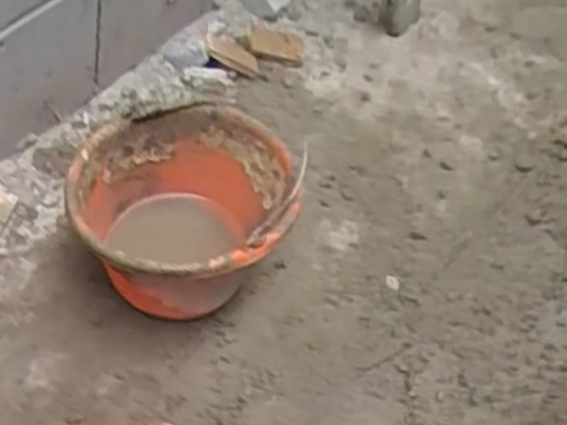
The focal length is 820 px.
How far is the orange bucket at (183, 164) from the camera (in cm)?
92.3
